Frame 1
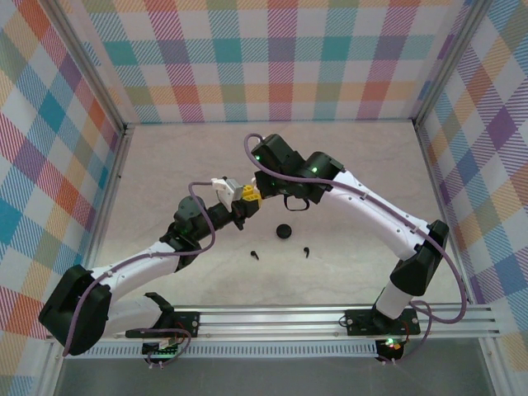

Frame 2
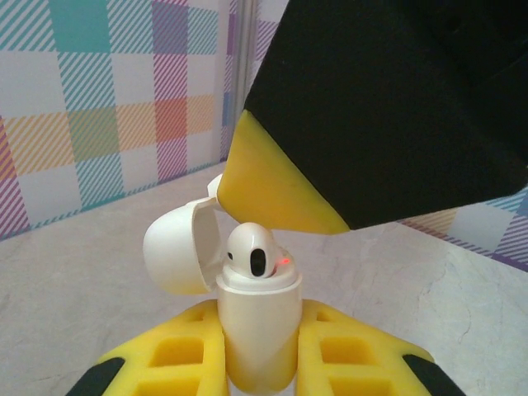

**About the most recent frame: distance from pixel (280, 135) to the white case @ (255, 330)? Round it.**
4 cm

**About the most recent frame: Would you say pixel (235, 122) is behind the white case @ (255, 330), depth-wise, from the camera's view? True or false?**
True

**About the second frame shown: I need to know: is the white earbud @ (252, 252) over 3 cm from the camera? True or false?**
True

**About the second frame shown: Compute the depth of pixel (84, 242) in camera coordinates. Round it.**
49 cm

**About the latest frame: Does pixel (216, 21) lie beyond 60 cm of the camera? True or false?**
True

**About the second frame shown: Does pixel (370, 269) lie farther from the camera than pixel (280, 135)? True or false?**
True

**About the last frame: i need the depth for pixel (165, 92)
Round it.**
66 cm

